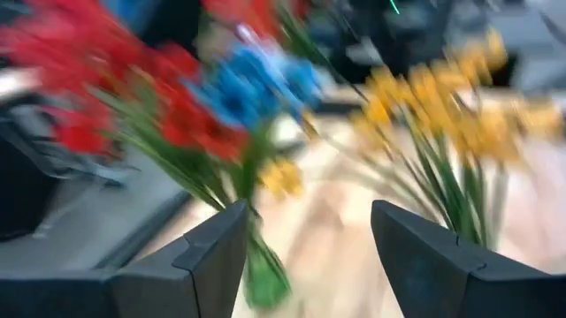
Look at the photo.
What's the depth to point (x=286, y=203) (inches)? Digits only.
20.0
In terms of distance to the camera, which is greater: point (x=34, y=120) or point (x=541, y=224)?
point (x=34, y=120)
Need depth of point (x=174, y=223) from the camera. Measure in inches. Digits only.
20.0
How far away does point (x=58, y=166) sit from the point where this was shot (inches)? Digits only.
96.4
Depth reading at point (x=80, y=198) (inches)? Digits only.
86.7
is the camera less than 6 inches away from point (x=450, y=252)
Yes
